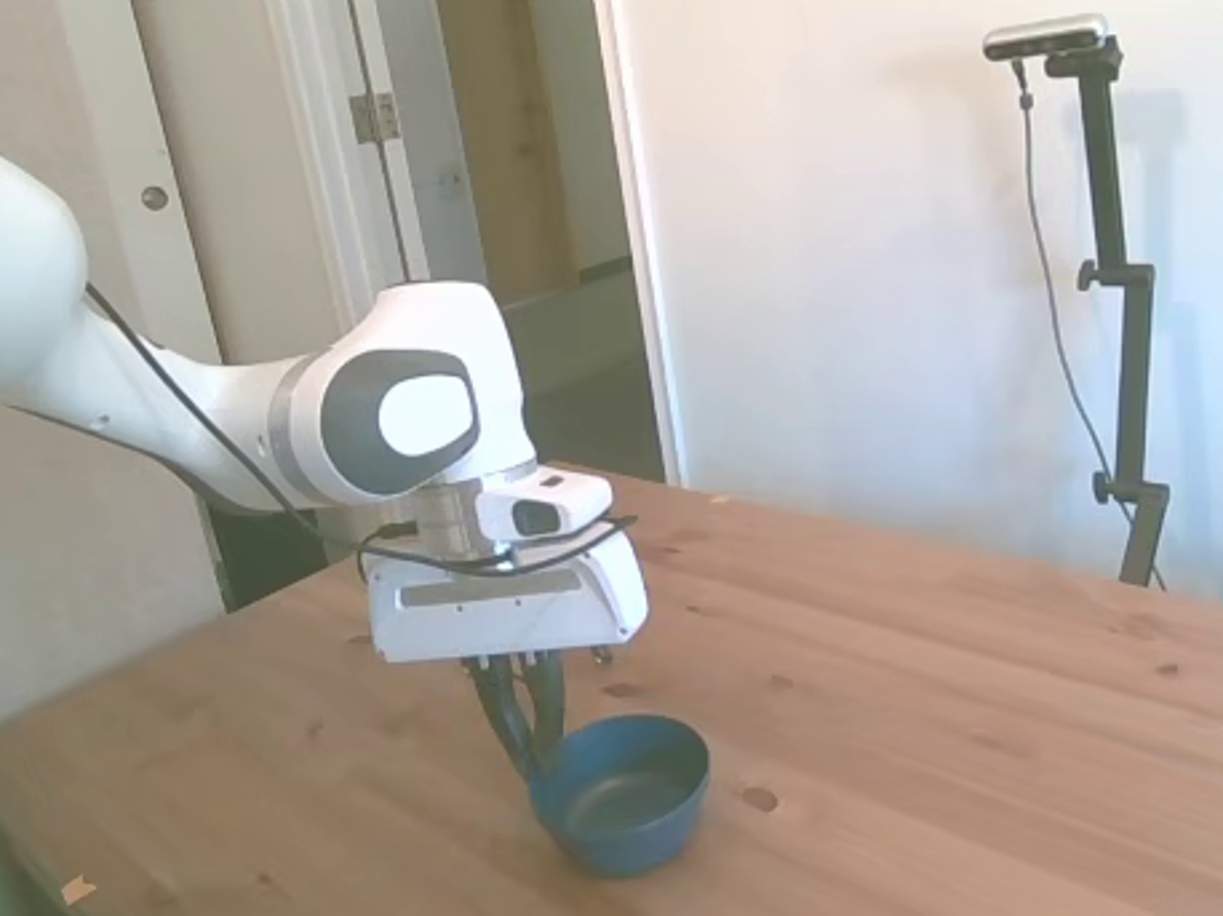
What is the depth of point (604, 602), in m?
0.680
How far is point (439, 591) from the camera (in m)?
0.721
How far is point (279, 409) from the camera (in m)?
0.607
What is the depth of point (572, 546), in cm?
67.3
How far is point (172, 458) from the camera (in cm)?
63.1
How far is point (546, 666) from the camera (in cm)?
71.2
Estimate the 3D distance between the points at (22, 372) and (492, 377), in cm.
27.0
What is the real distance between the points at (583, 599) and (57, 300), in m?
0.353
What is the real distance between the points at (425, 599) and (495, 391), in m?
0.161
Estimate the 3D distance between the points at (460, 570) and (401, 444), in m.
0.131
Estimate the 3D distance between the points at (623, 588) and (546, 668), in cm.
9.2
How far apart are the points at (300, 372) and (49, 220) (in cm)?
17.6
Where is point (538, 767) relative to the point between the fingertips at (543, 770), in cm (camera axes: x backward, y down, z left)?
1.2, -0.7, 0.2
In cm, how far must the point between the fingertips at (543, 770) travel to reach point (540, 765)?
1.6
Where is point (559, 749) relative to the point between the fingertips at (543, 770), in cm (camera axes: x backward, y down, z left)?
-0.1, -1.4, -1.1
